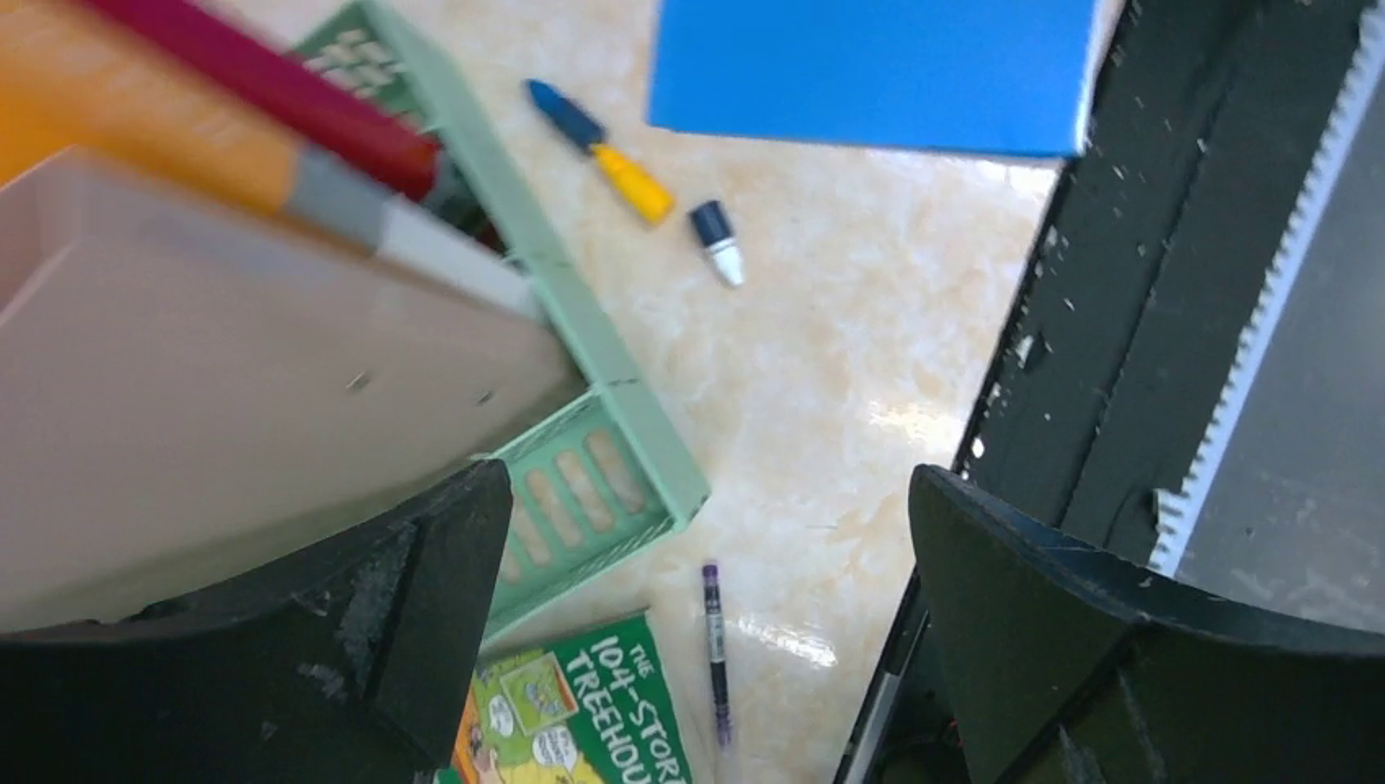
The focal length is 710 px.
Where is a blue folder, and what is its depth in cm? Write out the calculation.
Position in the image: (925, 74)
Edge pixels: (652, 78), (1086, 78)
Apparent span = 1086 - 652 = 434 px
True span ≈ 24.6 cm
Depth = focal length × true span / apparent span = 710 × 24.6 / 434 = 40.2 cm
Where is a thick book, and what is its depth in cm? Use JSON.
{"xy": [569, 722], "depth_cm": 42.4}
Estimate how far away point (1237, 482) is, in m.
0.385
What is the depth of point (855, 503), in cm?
42.4
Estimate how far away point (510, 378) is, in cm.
33.9
